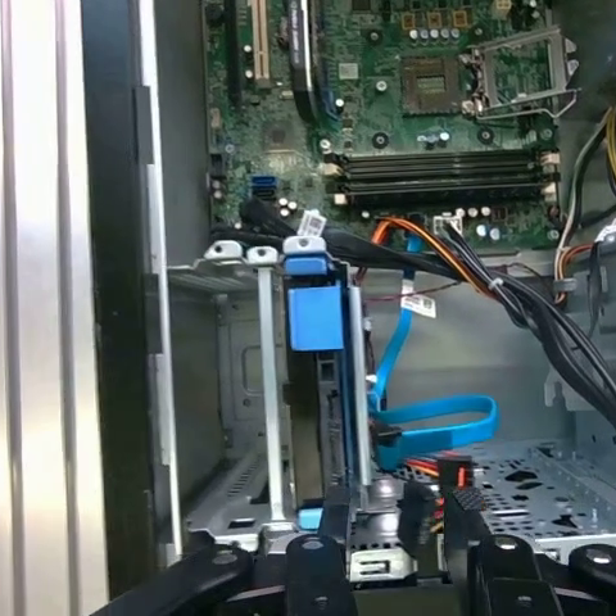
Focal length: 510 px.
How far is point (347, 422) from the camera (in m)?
0.227
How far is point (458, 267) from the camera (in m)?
0.304
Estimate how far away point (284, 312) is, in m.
0.222
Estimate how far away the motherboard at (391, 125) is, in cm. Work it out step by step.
Real span ≈ 24.4 cm
Edges: (209, 125), (555, 125)
Span in the image = 555 - 209 = 346 px
Distance from the camera = focal length × real span / span in the image = 510 × 24.4 / 346 = 36.0 cm
